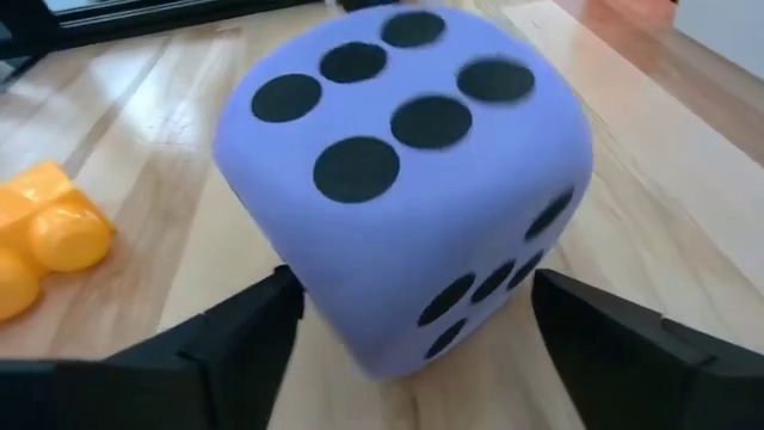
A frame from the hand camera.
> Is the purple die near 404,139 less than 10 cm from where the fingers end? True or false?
true
